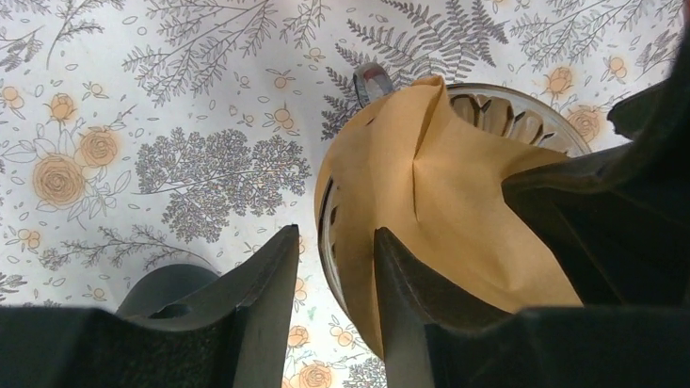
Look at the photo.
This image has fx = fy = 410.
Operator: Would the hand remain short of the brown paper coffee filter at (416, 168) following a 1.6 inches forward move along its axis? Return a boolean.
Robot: False
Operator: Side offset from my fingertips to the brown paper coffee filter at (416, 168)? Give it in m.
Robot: 0.030 meters to the right.
